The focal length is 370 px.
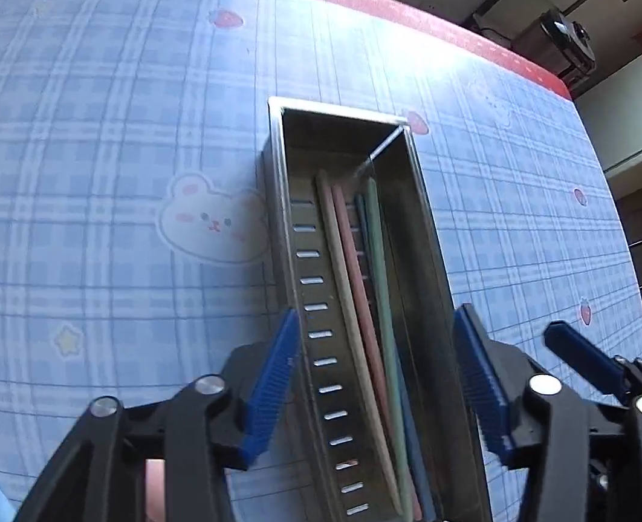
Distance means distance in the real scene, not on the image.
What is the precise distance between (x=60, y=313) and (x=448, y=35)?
1.514 feet

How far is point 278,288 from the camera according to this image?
0.20m

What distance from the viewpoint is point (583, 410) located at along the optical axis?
0.06 meters

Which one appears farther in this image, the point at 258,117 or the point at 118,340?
the point at 258,117

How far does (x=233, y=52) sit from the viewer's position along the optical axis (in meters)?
0.24

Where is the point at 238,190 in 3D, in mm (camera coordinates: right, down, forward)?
(-50, -41, 217)

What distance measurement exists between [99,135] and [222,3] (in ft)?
0.51

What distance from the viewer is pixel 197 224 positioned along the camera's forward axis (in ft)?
0.66

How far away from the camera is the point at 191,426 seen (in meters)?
0.07

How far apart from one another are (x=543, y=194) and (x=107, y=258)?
1.312 feet

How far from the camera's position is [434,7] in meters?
1.10

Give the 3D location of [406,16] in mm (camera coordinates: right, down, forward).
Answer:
(88, -271, 346)

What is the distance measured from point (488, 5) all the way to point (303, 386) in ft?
4.83

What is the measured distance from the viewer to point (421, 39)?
0.34 m

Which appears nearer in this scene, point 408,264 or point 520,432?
point 520,432

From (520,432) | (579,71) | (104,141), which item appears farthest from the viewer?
(579,71)

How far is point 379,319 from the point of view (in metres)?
0.23

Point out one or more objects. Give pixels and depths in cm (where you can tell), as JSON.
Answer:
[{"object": "tablecloth", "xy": [74, 198], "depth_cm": 17.5}, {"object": "steel tray", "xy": [316, 337]}]
